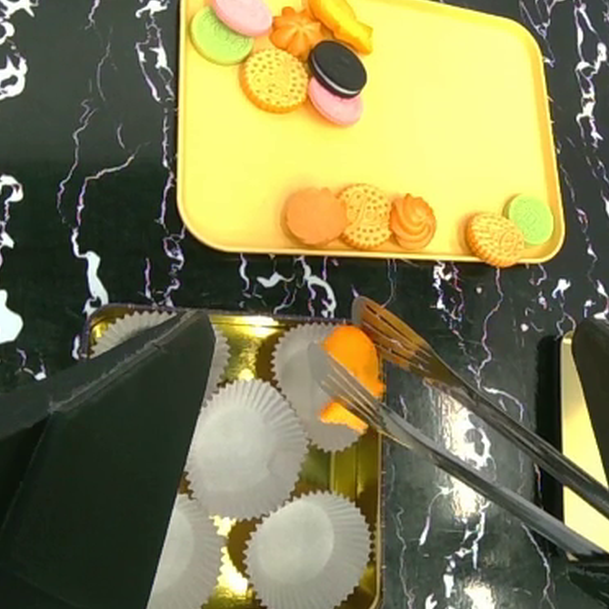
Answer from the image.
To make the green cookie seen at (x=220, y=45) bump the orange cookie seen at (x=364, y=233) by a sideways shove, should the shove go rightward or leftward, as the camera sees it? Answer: Rightward.
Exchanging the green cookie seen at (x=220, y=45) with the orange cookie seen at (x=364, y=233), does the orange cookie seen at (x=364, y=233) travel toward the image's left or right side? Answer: Left.
